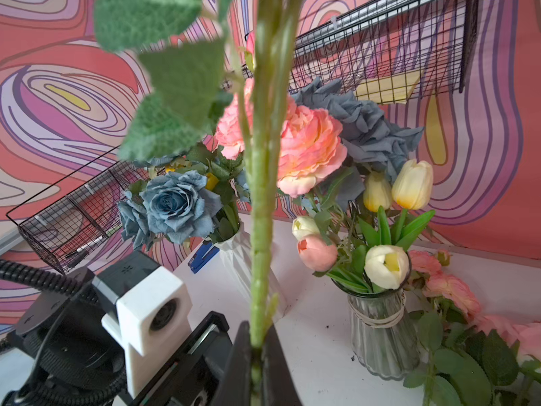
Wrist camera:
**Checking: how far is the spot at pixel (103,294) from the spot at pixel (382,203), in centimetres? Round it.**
The distance is about 27 cm.

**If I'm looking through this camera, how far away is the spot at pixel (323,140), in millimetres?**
Depth: 184 mm.

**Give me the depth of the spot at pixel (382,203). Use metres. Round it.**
I'd say 0.27 m.

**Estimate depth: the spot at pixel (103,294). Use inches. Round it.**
I'd say 5 in.

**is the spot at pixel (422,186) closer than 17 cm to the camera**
No

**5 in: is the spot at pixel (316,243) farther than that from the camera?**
Yes

